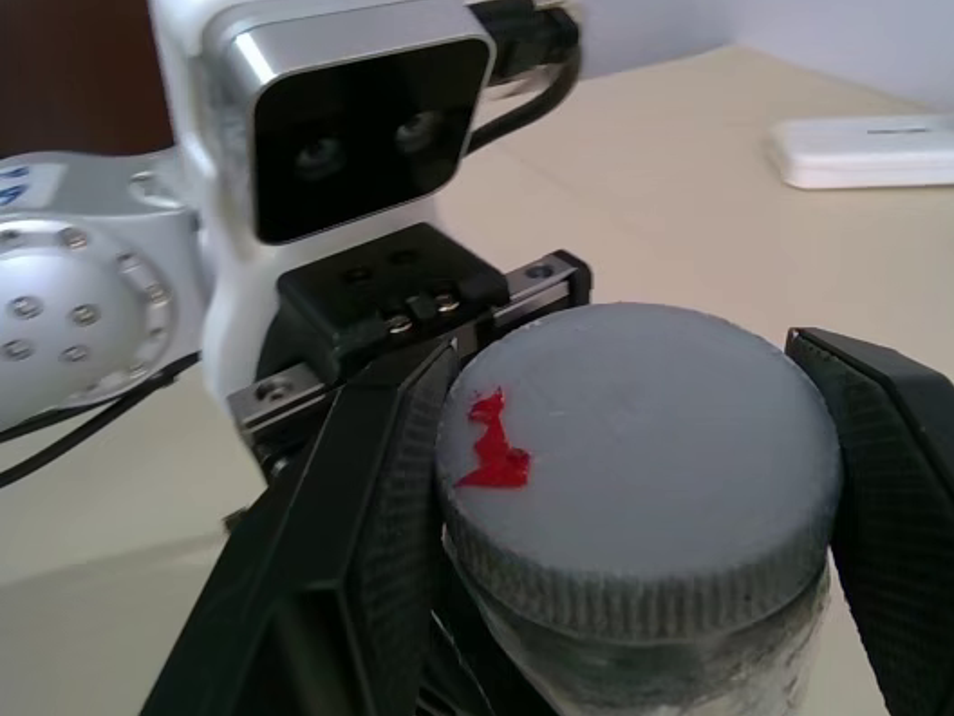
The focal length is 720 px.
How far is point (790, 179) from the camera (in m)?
0.561
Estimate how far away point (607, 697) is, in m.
0.078
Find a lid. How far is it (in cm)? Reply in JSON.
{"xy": [644, 467], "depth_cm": 8.0}
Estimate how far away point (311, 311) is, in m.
0.132
